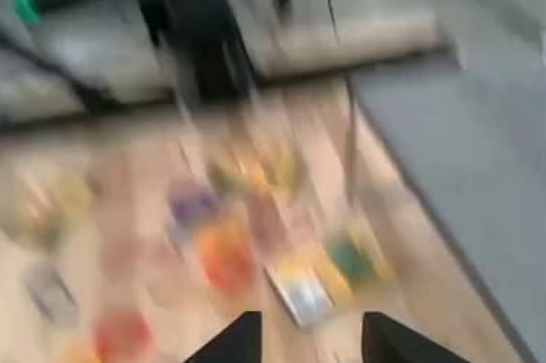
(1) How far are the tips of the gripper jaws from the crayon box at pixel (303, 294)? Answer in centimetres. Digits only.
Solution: 35.3
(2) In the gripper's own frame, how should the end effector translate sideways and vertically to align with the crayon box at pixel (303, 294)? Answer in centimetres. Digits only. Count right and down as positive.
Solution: 2.3, 14.7
